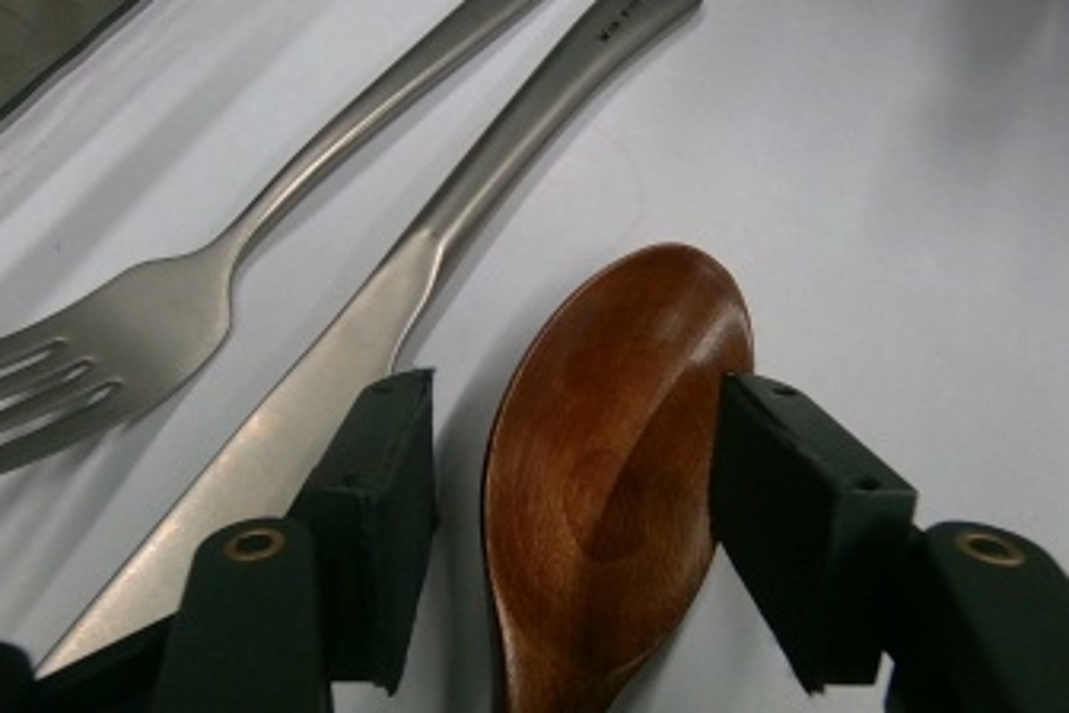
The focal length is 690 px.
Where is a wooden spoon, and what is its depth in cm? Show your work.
Position in the image: (596, 539)
Edges: (485, 482), (706, 528)
Span in pixels = sqrt((706 - 485)^2 + (528 - 482)^2) = 226 px
Actual span: about 3.1 cm
Distance = focal length * actual span / span in pixels = 690 * 3.1 / 226 = 9.5 cm
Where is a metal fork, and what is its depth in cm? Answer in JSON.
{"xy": [68, 377], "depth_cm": 10.8}
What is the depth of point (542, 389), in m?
0.095
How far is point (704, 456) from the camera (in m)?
0.098
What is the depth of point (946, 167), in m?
0.156
